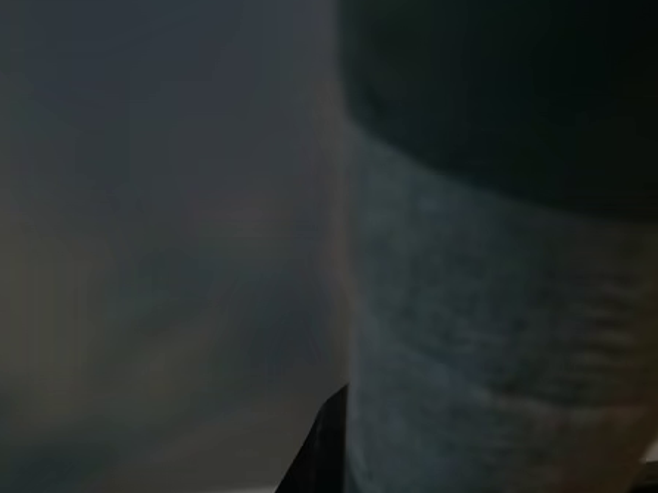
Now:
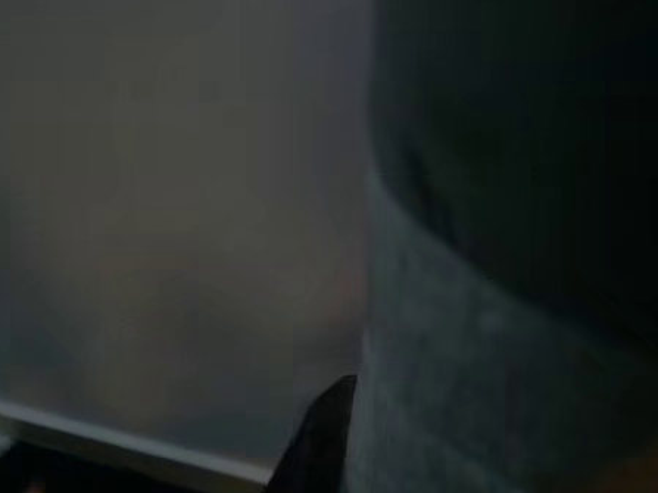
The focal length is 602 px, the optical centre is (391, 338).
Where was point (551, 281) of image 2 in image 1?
on the gripper
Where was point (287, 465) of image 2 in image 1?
on the gripper
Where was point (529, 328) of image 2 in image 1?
on the gripper
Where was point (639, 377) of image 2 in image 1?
on the gripper
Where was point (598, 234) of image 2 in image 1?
on the gripper
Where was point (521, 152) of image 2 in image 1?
on the gripper
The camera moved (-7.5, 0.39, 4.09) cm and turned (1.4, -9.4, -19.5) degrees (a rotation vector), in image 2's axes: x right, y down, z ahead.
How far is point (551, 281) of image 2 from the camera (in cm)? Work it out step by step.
Match in image 1: it moves with the camera, so can't triangulate
Estimated depth ≈ 5.4 cm
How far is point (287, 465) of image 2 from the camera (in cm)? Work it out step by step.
Match in image 1: it moves with the camera, so can't triangulate
Estimated depth ≈ 9.0 cm
